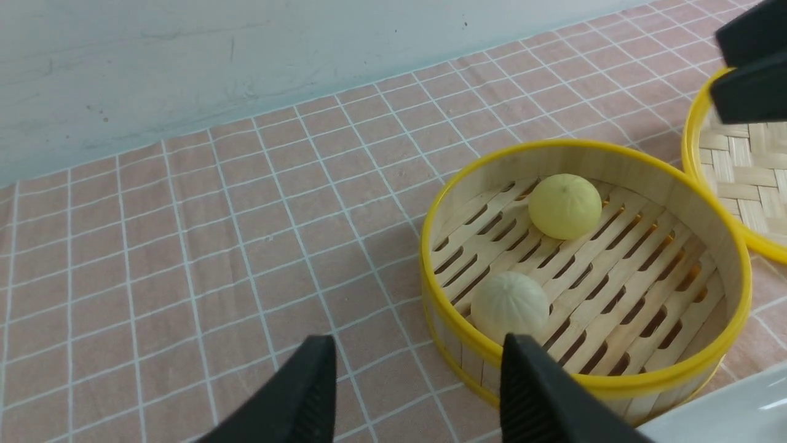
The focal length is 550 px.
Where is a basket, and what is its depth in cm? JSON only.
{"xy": [646, 282], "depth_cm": 41.5}
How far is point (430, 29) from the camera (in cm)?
64.9
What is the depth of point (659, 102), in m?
0.604
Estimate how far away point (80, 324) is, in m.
0.447
